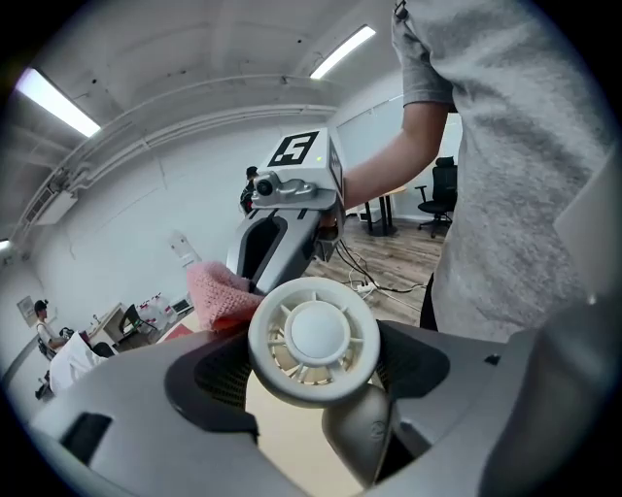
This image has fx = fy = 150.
Identify the one closer to the camera: the cloth seen at (222, 292) or the spot at (429, 173). The cloth seen at (222, 292)
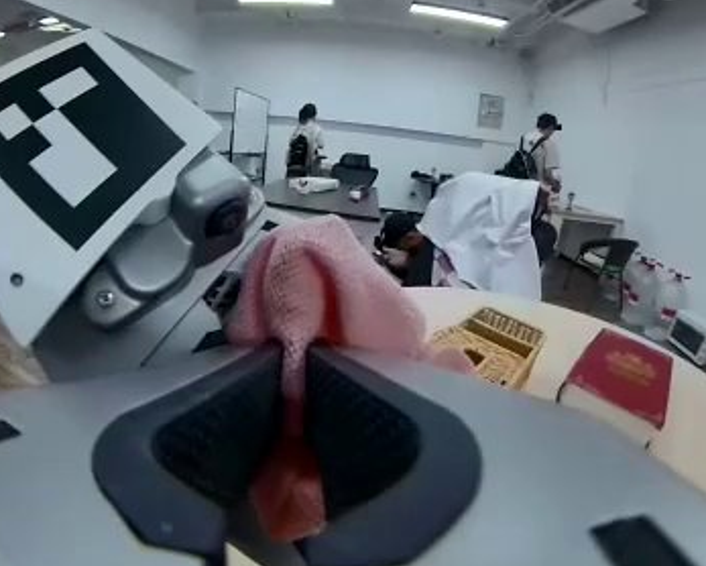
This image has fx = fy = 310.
Identify the one closer to the camera: the pink cloth seen at (314, 275) or the spot at (243, 60). The pink cloth seen at (314, 275)
